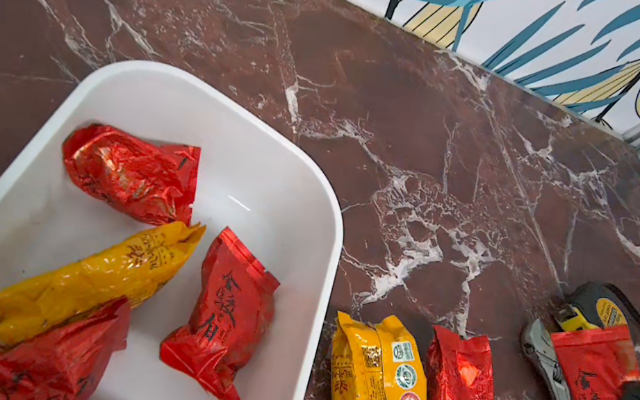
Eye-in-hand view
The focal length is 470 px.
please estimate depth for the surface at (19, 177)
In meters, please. 0.20 meters
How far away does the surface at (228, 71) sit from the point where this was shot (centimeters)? 39 centimeters
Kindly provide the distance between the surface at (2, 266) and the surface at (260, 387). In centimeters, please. 15 centimeters
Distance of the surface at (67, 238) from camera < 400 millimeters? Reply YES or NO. YES
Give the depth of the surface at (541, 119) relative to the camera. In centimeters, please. 66 centimeters
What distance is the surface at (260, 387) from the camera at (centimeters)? 26 centimeters
